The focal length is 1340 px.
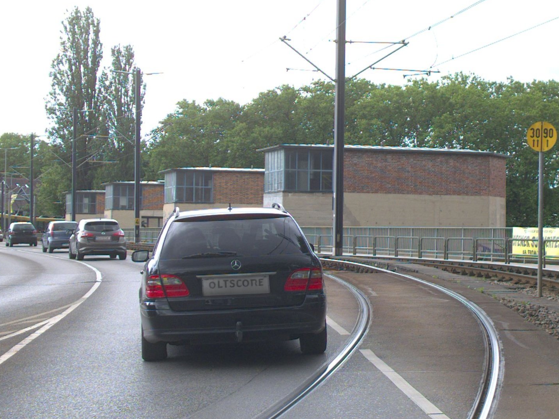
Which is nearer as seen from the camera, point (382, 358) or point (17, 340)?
point (382, 358)

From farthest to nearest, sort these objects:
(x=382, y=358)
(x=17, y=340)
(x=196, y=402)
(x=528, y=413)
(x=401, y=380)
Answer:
1. (x=17, y=340)
2. (x=382, y=358)
3. (x=401, y=380)
4. (x=196, y=402)
5. (x=528, y=413)

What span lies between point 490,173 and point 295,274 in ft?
210

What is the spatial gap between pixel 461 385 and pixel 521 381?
52 centimetres

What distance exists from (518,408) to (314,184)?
6186 centimetres

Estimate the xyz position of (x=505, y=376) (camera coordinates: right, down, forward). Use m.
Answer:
(2.03, 1.49, 12.05)

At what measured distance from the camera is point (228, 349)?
1112 cm

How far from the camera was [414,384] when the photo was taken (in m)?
11.6

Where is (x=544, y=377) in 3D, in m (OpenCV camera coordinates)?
(2.33, 1.47, 11.77)

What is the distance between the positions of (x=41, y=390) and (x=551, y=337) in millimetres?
6259

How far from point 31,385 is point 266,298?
2594 millimetres

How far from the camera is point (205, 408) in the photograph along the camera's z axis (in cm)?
1059

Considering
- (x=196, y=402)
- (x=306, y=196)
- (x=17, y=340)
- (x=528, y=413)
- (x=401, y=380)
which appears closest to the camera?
(x=528, y=413)

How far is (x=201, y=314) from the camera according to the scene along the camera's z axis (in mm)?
11195

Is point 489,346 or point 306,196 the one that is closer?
point 489,346

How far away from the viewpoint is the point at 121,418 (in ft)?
33.0

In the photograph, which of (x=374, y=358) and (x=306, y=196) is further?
(x=306, y=196)

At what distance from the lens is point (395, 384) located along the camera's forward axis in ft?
37.9

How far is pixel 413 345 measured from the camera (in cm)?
1473

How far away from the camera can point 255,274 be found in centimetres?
1119

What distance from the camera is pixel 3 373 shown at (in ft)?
44.9

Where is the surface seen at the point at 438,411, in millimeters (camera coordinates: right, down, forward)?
(1182, 1489, 9947)

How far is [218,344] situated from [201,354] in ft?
0.60
